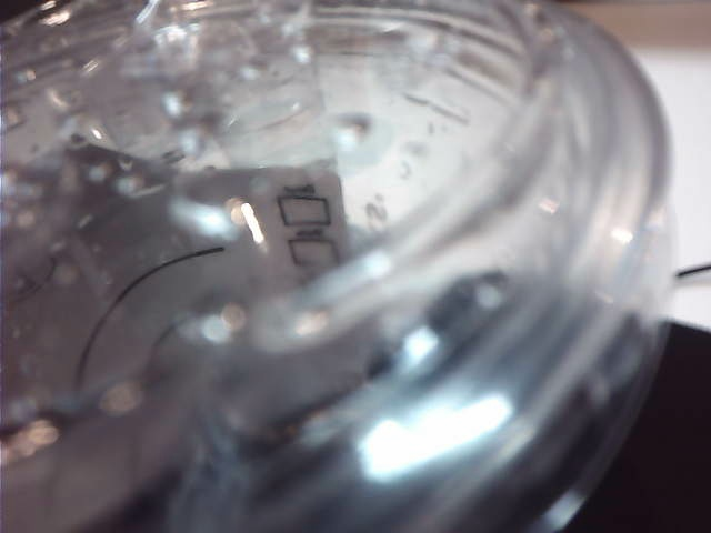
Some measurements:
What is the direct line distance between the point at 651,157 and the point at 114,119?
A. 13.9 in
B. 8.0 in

A. 13.9 in

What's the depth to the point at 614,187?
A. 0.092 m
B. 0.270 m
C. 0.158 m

B. 0.270 m

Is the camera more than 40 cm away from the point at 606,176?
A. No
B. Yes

A. No

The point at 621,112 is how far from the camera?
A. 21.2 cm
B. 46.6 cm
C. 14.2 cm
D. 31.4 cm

D. 31.4 cm

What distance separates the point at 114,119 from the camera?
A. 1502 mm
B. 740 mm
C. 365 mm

C. 365 mm

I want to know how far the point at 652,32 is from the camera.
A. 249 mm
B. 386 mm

B. 386 mm

